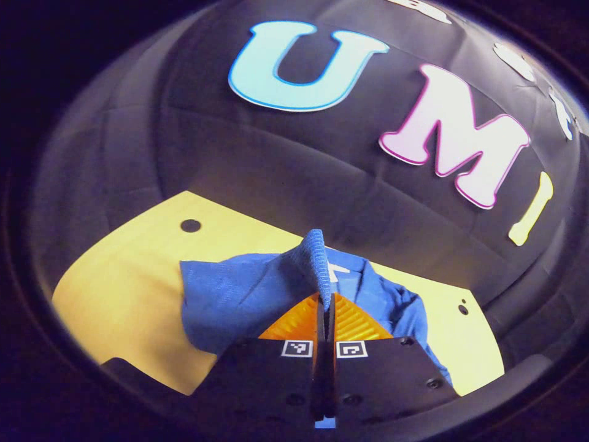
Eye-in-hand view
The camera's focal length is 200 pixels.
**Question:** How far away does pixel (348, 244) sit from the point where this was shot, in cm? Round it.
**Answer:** 54

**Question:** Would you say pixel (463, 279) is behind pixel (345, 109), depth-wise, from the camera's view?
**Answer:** yes

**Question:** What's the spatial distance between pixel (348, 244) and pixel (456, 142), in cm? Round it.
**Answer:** 42

